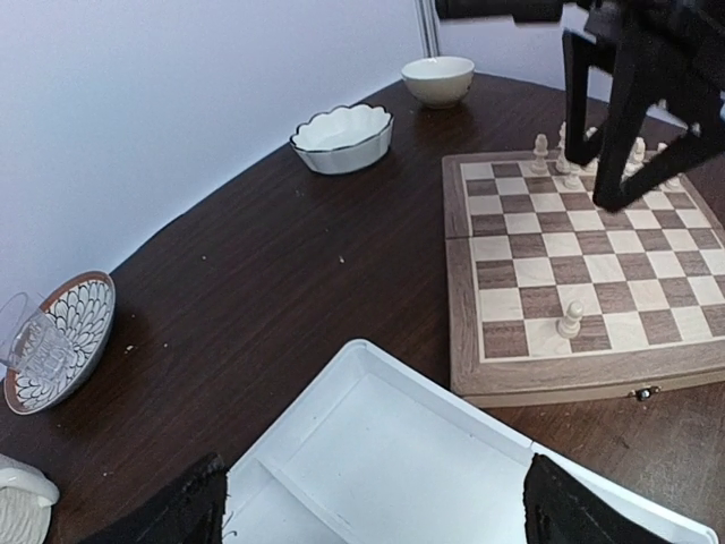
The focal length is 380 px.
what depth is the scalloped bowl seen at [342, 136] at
about 53.1 cm
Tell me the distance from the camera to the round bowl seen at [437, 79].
about 49.4 cm
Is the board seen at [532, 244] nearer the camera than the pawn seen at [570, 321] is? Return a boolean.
false
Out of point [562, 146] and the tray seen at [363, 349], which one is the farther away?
point [562, 146]
